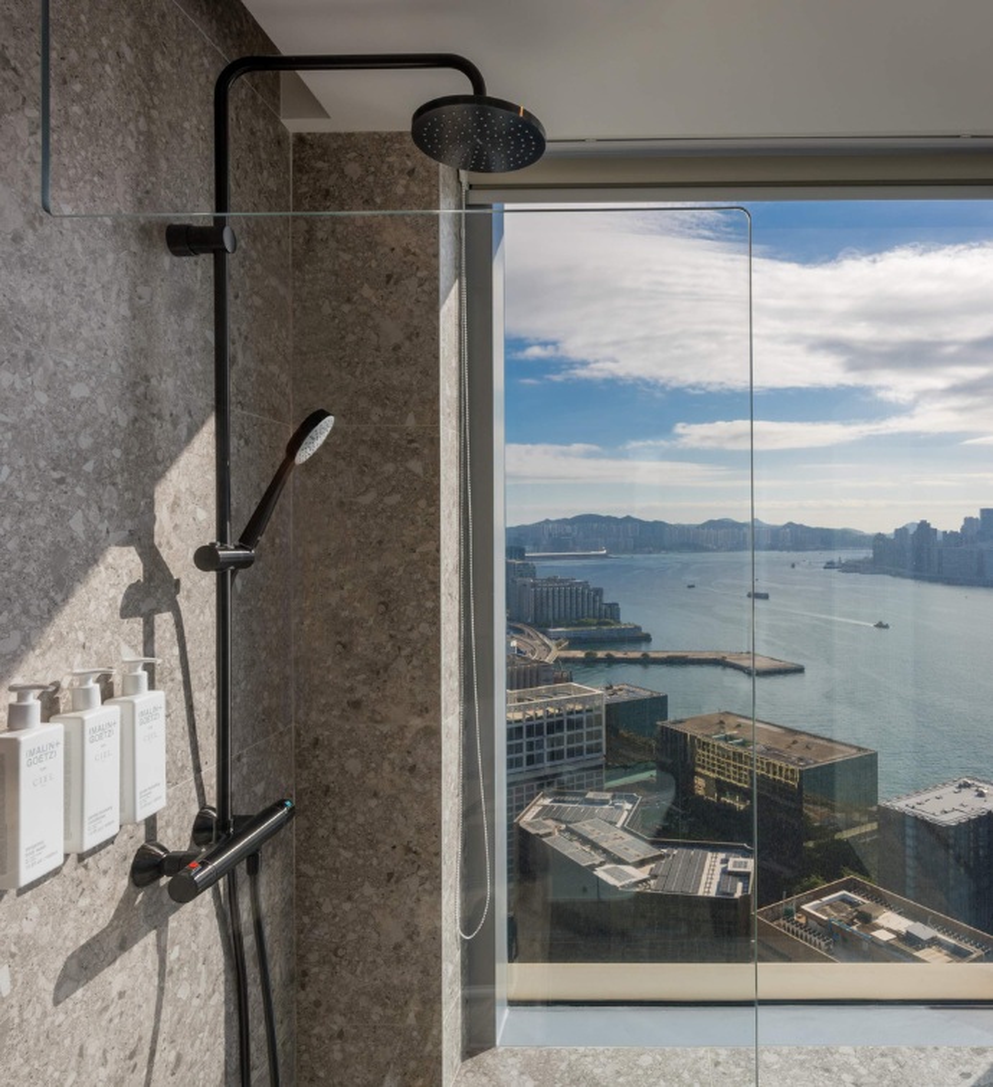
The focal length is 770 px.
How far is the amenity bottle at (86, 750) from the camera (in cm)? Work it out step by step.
Edges: (82, 671), (98, 848)
True span ≈ 18.5 cm
Span in the image = √((98 − 82)² + (848 − 671)²) = 178 px
Depth = focal length × true span ÷ span in the image = 770 × 18.5 ÷ 178 = 80.0 cm
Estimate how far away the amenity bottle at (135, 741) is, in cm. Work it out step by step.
Edges: (137, 657), (139, 823)
True span ≈ 18.3 cm
Span in the image = √((139 − 137)² + (823 − 657)²) = 166 px
Depth = focal length × true span ÷ span in the image = 770 × 18.3 ÷ 166 = 84.9 cm
